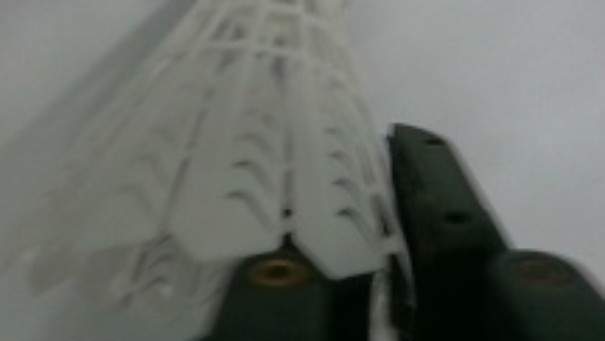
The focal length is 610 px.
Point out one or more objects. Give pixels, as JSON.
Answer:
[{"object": "white feather shuttlecock", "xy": [261, 85]}]

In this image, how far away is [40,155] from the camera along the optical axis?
11.2 centimetres

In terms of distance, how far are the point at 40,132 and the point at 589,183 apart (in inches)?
4.24

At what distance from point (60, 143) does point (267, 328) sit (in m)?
0.067

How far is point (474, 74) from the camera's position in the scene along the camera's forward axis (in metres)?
0.122

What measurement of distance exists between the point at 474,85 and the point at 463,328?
0.198ft

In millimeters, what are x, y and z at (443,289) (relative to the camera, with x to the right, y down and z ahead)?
(18, 15, 75)

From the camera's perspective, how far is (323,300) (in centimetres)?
7.0

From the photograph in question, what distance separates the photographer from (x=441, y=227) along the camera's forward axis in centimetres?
7.7

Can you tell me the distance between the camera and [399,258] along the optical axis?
0.264 feet

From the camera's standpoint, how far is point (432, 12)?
122 mm

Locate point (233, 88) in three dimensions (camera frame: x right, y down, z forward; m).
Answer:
(-0.008, -0.010, 0.075)

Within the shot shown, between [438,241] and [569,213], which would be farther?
[569,213]

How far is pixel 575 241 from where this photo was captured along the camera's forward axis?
0.400 ft

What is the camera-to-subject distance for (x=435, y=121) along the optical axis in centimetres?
12.1

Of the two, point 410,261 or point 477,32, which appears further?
point 477,32
